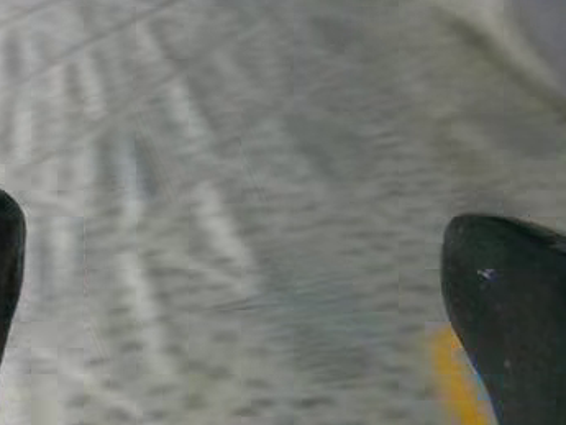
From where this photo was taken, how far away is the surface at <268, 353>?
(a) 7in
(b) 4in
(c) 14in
c
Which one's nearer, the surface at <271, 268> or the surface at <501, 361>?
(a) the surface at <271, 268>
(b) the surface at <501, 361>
b
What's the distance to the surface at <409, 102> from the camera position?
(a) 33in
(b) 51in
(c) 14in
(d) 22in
d
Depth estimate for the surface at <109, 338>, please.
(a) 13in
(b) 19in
a
